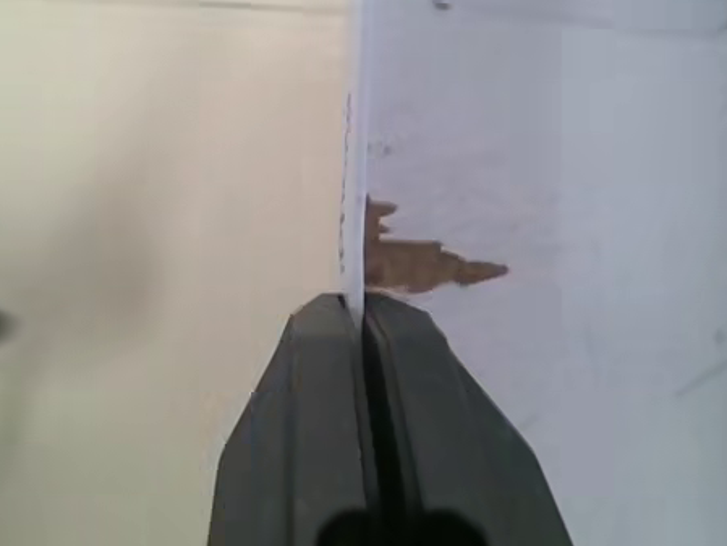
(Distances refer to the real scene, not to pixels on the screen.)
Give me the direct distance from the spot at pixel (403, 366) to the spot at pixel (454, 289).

2.5 inches

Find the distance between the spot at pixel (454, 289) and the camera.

5.2 inches

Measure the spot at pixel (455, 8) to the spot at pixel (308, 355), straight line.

4.0 inches

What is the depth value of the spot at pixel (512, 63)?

5.7 inches

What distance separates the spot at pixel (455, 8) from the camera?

5.7 inches

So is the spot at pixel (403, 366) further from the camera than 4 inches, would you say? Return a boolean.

false

